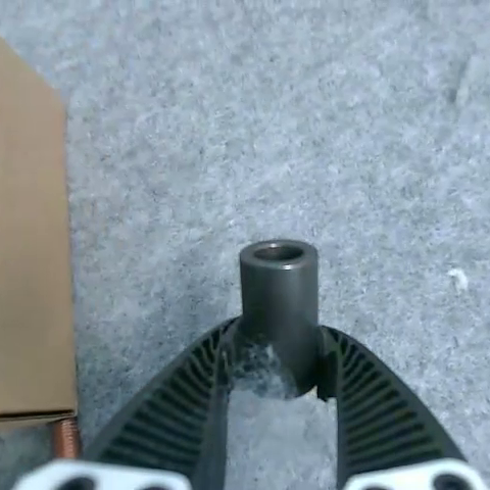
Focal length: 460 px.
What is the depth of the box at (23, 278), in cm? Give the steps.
Actual span ≈ 14.3 cm
Edges: (23, 61), (23, 425)
Span in pixels = 425 − 61 = 364 px
Depth = focal length × actual span / span in pixels = 460 × 14.3 / 364 = 18.1 cm
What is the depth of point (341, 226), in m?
0.191
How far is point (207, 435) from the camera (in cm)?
8.7
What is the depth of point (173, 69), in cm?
22.4
